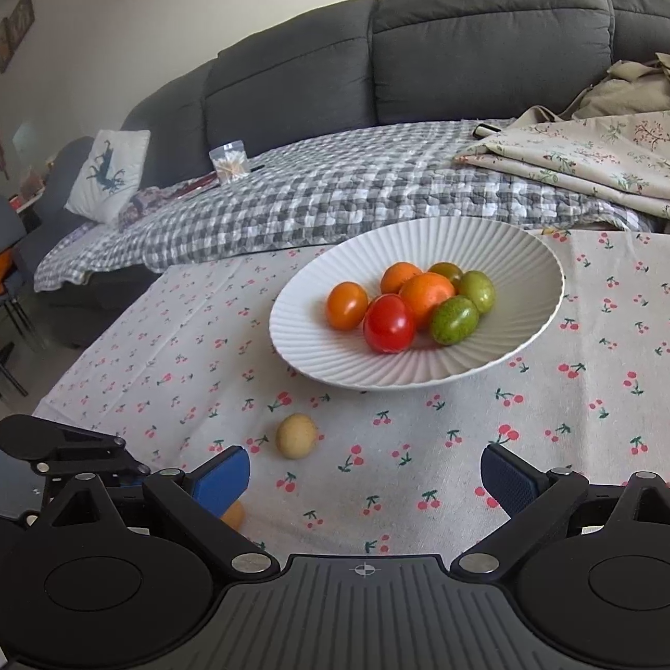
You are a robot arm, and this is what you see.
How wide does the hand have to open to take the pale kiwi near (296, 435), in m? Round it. 0.03 m.
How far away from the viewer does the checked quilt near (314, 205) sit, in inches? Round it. 18 in.
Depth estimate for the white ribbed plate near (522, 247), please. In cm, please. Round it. 28 cm.
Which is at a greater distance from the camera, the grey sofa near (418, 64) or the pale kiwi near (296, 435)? The grey sofa.
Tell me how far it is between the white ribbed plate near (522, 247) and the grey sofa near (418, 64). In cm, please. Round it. 71 cm.
